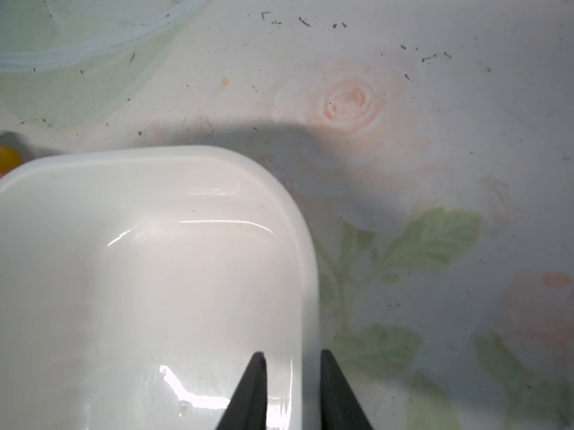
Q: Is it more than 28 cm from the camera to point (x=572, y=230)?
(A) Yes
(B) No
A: (B)
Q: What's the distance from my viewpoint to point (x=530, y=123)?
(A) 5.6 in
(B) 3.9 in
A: (A)
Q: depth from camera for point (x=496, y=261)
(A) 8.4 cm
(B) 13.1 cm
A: (B)
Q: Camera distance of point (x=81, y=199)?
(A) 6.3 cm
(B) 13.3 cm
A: (B)
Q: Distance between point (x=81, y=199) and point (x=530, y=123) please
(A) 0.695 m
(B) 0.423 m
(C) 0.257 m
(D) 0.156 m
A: (C)
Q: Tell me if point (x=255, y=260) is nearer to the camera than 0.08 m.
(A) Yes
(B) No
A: (B)
